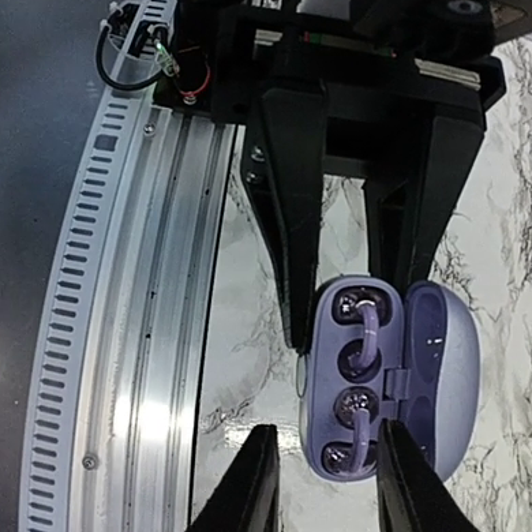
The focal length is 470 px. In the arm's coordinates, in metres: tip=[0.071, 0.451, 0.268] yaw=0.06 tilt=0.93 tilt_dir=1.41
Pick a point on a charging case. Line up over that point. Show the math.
Charging case: pixel (423, 379)
Going straight down, the gripper lands at: (296, 437)
Gap right in the picture ~ 0.032 m
Gap up in the picture ~ 0.016 m
Picture right, in the arm's axes = (cos(yaw), sin(yaw)) = (cos(0.06), sin(0.06)) = (0.998, 0.060)
Picture up, in the arm's axes = (-sin(yaw), cos(yaw)) = (-0.060, 0.998)
Move = gap right * picture right + gap up * picture up = 0.032 * (0.998, 0.060) + 0.016 * (-0.060, 0.998) = (0.031, 0.018) m
New position = tip + move = (0.071, 0.451) + (0.031, 0.018) = (0.102, 0.469) m
Length of the move = sqrt(0.031**2 + 0.018**2) = 0.036 m
Lined up already (within 0.02 m)? 0.036 >= 0.02, so no
